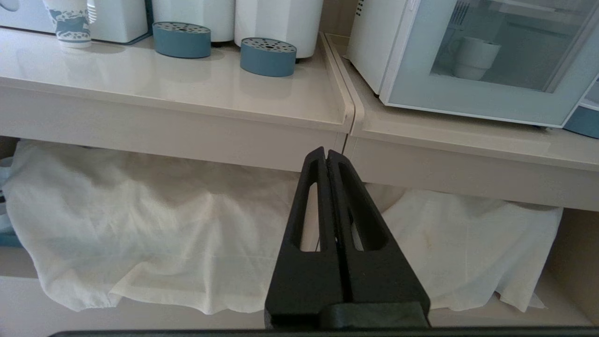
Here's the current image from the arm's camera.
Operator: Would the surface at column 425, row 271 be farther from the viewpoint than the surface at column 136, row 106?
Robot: yep
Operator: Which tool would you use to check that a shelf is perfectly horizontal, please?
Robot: A spirit level
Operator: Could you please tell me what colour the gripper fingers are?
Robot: Black
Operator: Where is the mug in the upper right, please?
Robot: The mug is behind the glass door of the boxy white appliance.
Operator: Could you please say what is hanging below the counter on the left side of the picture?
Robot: It is a piece of white cloth.
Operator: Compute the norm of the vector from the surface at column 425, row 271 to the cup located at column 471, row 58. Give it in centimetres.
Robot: The straight-line distance between the surface at column 425, row 271 and the cup located at column 471, row 58 is 52.5 centimetres.
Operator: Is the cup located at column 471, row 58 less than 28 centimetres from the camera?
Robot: nope
